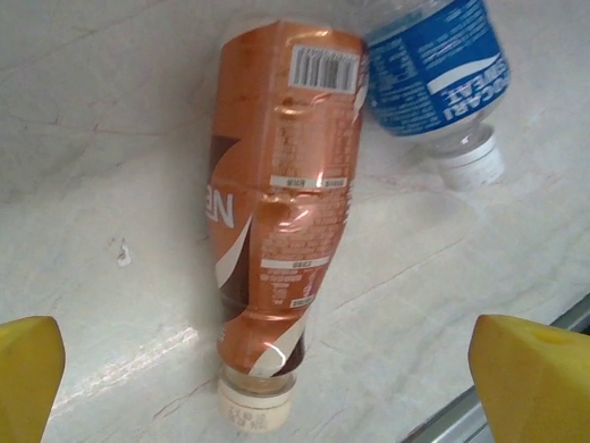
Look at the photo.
Q: How far must I translate sideways so my jaws align with the brown bottle at pixel [286, 227]? Use a full sentence.
A: Centering the tool tip on the brown bottle at pixel [286, 227] calls for a sideways translation of 0.008 metres to the right.
Q: From the fingertips, how far forward (along the gripper axis) is the brown bottle at pixel [286, 227]? Use a full sentence.
A: The forward offset of the brown bottle at pixel [286, 227] from the gripper's fingertips along the tool axis is 0.065 metres.
